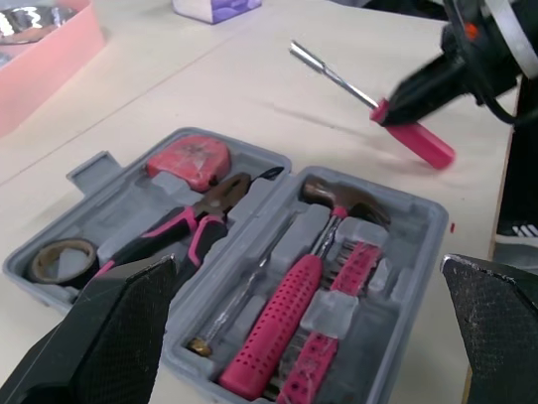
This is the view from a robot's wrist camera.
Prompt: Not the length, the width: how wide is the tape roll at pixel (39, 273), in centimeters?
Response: About 4.4 cm.

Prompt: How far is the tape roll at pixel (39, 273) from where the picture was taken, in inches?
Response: Roughly 9.9 in from the viewpoint.

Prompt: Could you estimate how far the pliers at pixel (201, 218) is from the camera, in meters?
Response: 0.293 m or so.

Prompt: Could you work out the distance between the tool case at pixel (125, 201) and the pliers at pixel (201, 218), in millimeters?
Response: My estimate is 64 mm.

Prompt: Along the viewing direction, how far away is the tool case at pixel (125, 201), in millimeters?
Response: Roughly 303 mm.

